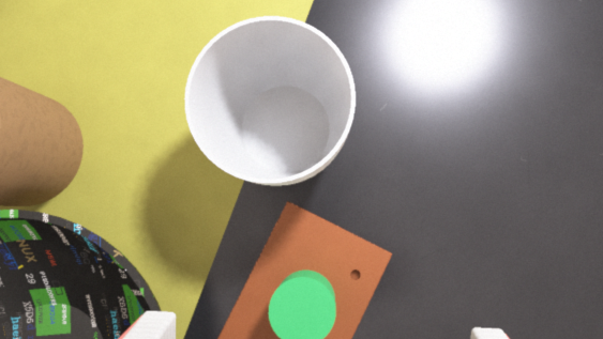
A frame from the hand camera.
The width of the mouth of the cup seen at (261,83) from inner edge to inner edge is 8 centimeters.
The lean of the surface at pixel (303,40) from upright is 2°.
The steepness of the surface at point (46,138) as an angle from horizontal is 90°.
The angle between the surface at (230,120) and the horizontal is 77°.
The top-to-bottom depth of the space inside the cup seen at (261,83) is 9 centimeters.
